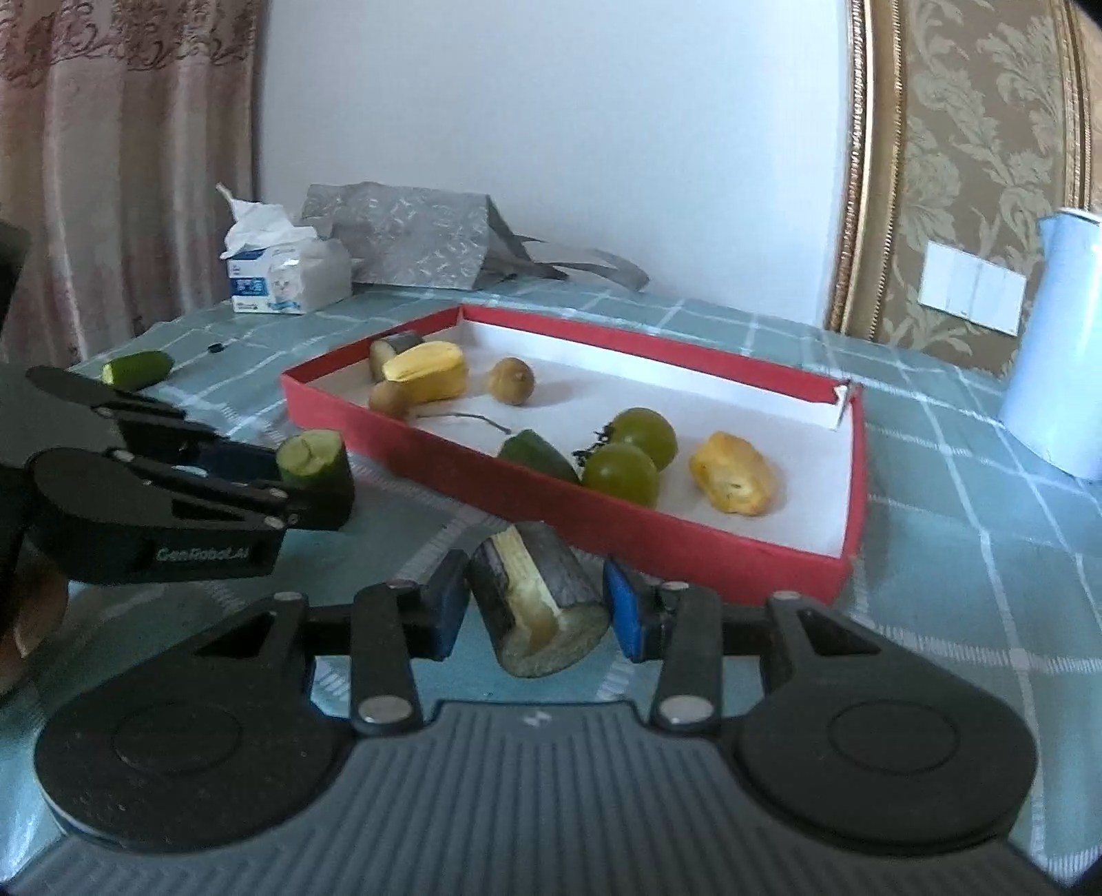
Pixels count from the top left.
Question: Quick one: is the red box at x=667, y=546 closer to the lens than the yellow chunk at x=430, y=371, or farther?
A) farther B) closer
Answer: B

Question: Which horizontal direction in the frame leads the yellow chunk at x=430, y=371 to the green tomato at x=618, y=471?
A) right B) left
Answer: A

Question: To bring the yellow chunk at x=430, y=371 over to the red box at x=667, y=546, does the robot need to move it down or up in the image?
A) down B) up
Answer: A

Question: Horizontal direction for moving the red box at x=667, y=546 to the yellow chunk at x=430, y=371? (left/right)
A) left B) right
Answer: A

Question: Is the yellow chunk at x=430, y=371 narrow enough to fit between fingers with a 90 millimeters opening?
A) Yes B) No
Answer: A

